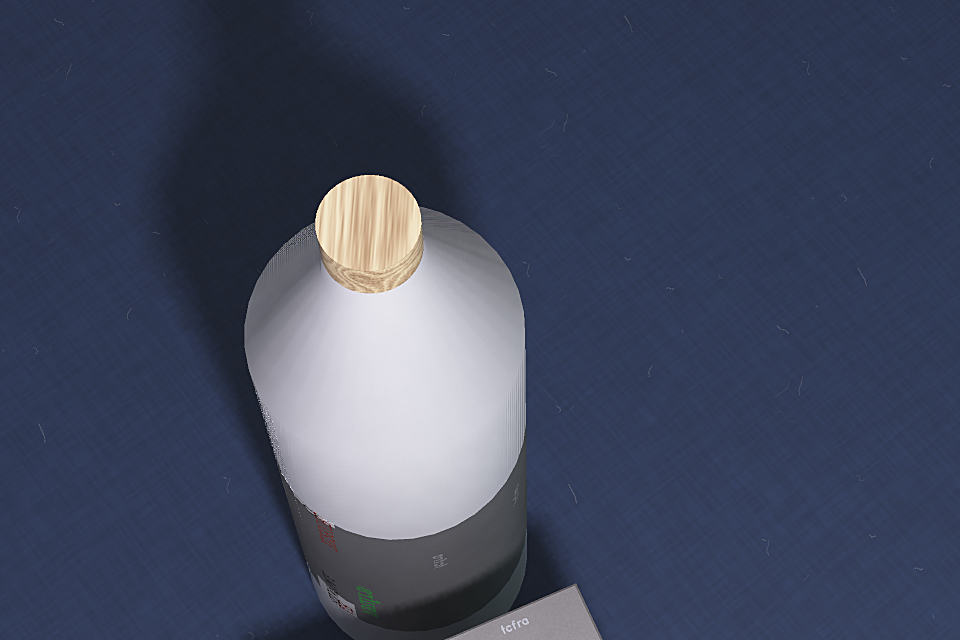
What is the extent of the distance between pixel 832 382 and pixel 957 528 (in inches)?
3.10

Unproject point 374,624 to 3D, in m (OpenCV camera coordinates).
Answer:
(-0.040, 0.116, 0.901)

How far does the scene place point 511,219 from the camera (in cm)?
101.2

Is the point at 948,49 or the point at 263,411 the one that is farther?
the point at 948,49

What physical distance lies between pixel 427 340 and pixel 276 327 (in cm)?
5.0

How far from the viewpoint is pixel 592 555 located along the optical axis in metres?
0.953

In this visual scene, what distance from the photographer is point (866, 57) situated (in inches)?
40.90

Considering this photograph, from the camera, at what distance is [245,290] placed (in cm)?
100.2

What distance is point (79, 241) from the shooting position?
1.012m

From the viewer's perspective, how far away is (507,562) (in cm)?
88.5

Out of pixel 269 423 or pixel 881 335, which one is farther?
pixel 881 335

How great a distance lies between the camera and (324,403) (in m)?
0.714

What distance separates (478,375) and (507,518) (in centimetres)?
13.2

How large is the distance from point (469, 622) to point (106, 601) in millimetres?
151

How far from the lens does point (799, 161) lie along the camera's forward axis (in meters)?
1.020

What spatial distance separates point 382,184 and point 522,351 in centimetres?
9.0

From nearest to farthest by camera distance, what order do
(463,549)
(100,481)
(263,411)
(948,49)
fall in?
(263,411) < (463,549) < (100,481) < (948,49)

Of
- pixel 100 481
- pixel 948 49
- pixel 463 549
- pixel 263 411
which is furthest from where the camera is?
pixel 948 49

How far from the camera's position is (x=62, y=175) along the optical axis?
1025 millimetres

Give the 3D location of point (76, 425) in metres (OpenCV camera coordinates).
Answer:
(-0.167, 0.044, 0.979)

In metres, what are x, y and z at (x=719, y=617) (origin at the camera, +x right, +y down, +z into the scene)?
(0.095, 0.118, 0.942)

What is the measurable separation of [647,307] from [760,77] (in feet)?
0.397

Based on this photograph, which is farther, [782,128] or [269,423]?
[782,128]
